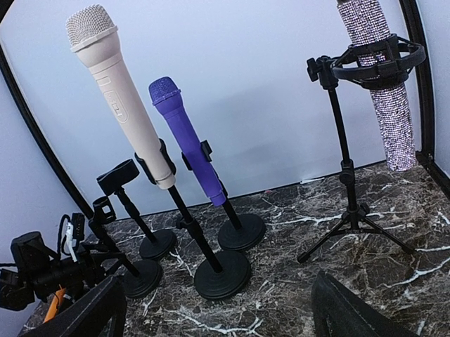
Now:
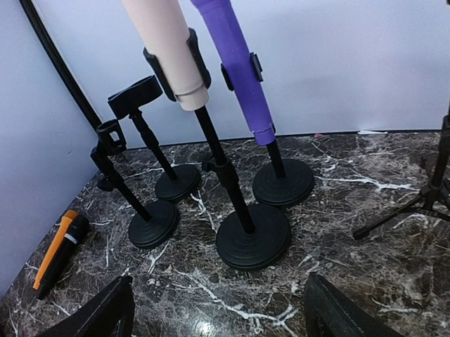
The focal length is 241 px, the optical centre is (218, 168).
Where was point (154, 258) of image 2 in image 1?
[146, 304]
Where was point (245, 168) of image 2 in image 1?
[211, 226]
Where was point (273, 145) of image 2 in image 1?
[227, 205]
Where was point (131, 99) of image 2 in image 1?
[116, 179]
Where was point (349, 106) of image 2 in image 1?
[289, 163]
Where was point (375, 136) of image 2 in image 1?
[312, 183]
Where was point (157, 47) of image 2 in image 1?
[142, 153]
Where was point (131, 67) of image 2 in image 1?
[108, 149]
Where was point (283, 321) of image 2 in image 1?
[253, 330]
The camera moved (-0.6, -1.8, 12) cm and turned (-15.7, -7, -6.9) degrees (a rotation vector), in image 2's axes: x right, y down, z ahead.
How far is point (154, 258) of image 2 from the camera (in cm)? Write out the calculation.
In image 1: (146, 304)
Lens distortion: too large to triangulate
Estimated depth ~ 38.9 cm
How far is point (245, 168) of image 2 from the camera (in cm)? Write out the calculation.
In image 1: (211, 226)
Lens distortion: small
Corrected for the turn = (211, 226) rotated by (15.7, 7, 6.9) degrees = (238, 160)
Parallax in y = 160 - 168 = -8 px, too small to triangulate
Estimated depth ~ 48.6 cm
